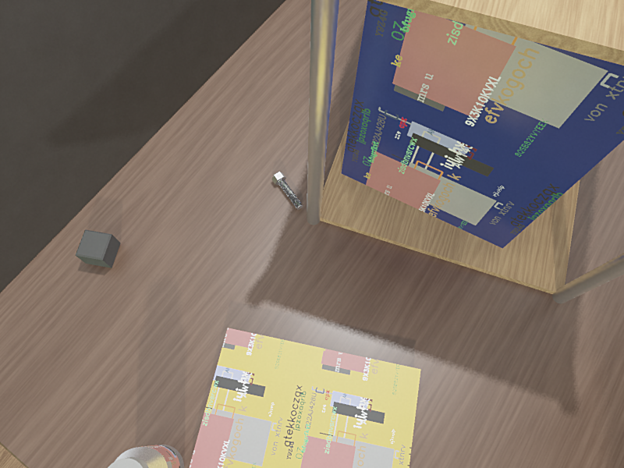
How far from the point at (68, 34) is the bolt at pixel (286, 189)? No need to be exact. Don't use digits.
Five hundred five millimetres.
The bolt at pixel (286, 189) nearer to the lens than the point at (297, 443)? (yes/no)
No.
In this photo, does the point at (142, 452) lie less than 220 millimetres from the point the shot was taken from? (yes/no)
No.
